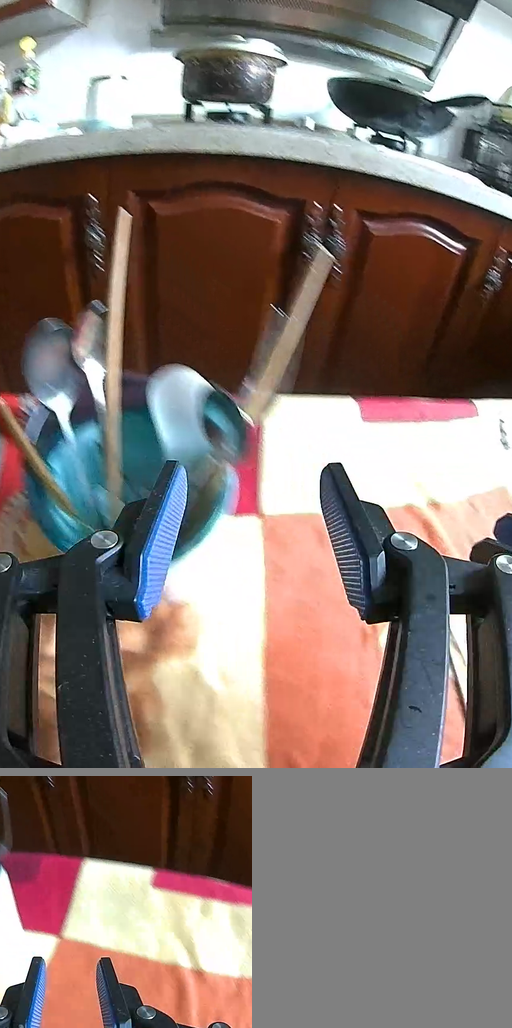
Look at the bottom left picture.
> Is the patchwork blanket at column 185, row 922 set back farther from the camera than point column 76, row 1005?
Yes
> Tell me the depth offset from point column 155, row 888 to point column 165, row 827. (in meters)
0.382 m
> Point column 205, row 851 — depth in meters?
0.705 m
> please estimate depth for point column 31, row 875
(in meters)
0.335 m
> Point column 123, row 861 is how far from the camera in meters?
0.816 m
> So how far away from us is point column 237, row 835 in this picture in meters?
0.634 m
